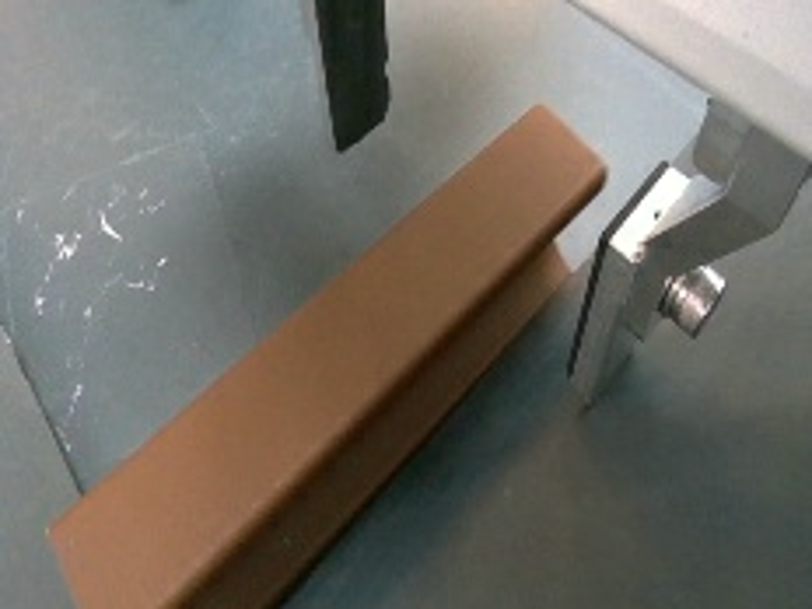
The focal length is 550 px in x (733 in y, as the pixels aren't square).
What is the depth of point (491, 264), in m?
0.140
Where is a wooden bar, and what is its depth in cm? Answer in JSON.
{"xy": [201, 533], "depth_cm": 11.8}
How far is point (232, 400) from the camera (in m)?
0.131
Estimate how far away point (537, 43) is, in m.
0.251
